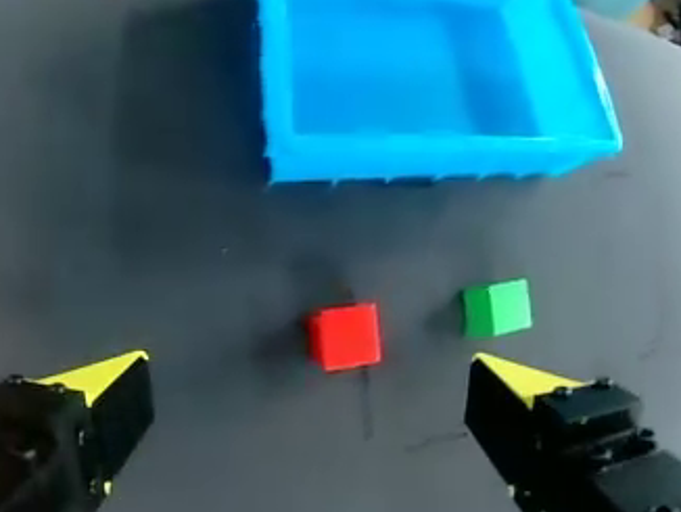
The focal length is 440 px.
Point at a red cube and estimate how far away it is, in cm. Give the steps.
Pixel: (345, 335)
Opposite edges: (340, 305), (349, 368)
Apparent span = √((349 - 340)² + (368 - 305)²) = 64 px
Physical span ≈ 3.2 cm
Distance = focal length · physical span / apparent span = 440 · 3.2 / 64 = 22.0 cm
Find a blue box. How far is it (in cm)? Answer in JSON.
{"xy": [418, 74], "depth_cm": 29.2}
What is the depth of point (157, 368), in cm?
21.6
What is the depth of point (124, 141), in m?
0.246
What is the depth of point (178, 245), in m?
0.237
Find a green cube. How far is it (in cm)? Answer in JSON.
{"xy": [496, 308], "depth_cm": 22.9}
